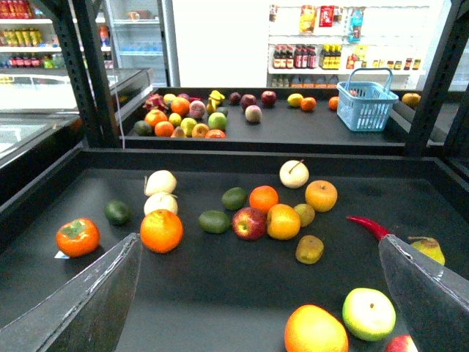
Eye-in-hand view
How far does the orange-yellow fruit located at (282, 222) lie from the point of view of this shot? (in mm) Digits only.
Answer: 684
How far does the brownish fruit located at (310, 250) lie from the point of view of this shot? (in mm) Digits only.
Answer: 633
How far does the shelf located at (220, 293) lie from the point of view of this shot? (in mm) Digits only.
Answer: 585
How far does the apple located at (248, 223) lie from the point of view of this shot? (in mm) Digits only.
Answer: 686
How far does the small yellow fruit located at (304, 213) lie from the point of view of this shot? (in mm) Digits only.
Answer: 741
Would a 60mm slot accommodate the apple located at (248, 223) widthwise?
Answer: No.
